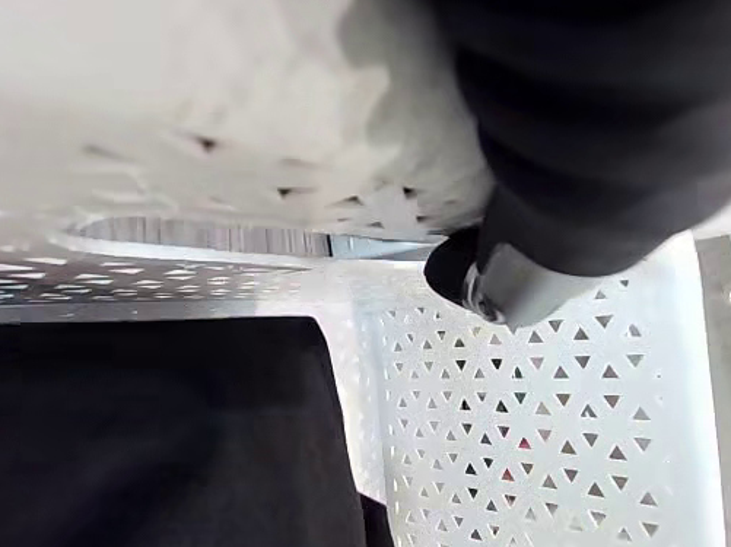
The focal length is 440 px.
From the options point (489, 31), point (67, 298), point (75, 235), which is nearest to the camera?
point (489, 31)

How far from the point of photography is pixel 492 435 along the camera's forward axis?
193 mm

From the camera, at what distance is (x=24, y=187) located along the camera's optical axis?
0.178 ft

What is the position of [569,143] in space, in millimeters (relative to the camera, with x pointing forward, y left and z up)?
(50, -23, 15)

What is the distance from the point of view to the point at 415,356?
230 mm

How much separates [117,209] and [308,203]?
2.9 centimetres

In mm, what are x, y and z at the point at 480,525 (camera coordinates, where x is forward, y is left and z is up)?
(194, -50, -111)

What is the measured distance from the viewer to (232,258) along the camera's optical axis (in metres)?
0.11

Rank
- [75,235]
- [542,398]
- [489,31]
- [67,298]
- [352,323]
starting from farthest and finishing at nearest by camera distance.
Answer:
1. [352,323]
2. [542,398]
3. [67,298]
4. [75,235]
5. [489,31]

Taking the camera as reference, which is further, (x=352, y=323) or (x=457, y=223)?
(x=352, y=323)

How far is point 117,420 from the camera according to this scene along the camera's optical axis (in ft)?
0.41

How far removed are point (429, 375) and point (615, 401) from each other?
0.289ft

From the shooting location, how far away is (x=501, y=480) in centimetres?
18.8

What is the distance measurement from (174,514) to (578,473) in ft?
0.45

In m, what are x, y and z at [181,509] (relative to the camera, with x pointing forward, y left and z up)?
(0.125, 0.053, -0.068)

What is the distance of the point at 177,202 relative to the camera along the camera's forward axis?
6.5cm

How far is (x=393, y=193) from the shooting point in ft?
0.25

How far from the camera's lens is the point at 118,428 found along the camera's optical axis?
0.13 meters

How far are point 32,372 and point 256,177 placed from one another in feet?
0.35

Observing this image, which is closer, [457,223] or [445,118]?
[445,118]

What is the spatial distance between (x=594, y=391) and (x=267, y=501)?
119 mm

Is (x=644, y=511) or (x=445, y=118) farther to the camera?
(x=644, y=511)

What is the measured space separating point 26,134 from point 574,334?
6.44 inches
